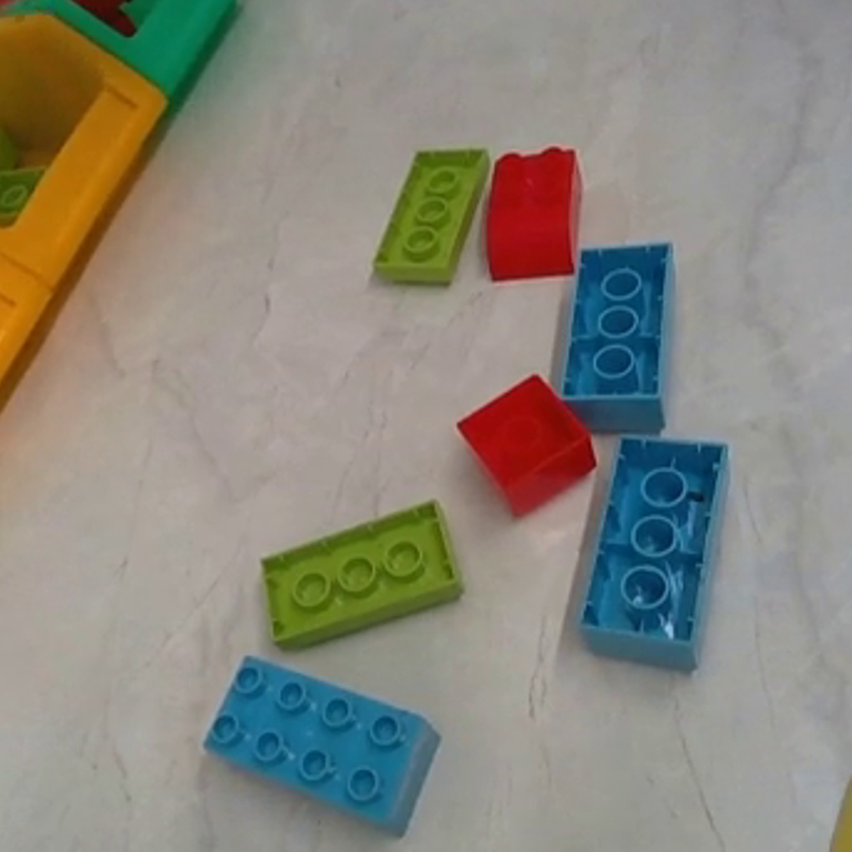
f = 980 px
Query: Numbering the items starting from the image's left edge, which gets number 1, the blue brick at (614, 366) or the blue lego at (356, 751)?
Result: the blue lego
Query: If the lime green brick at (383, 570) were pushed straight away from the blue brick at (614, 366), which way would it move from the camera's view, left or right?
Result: left
